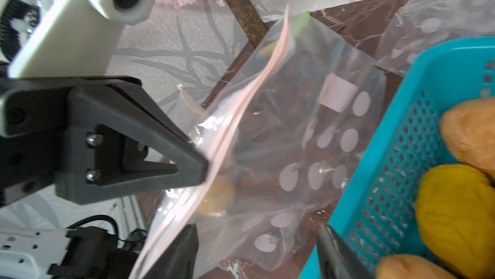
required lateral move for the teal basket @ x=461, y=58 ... right
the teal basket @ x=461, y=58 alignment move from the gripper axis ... right 196 mm and up 47 mm
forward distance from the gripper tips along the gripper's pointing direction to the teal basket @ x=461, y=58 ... 137 mm
